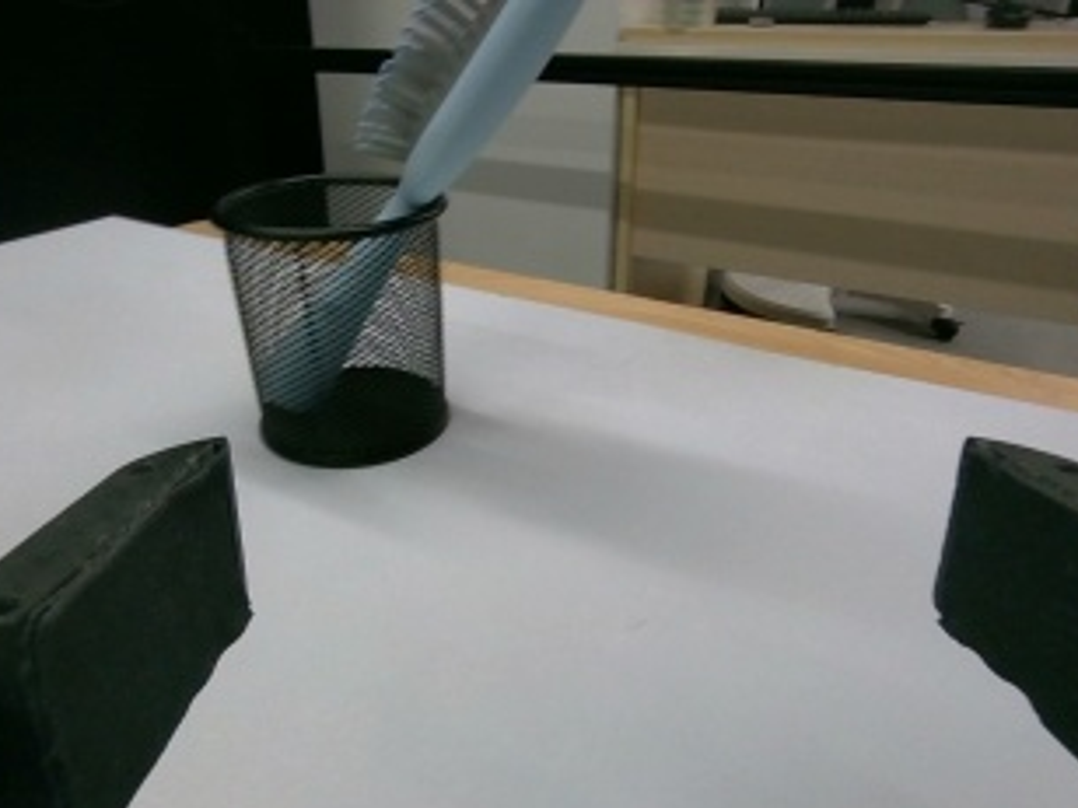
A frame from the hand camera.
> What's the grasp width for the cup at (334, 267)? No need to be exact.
Roughly 77 mm
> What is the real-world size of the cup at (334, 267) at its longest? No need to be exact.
Roughly 124 mm
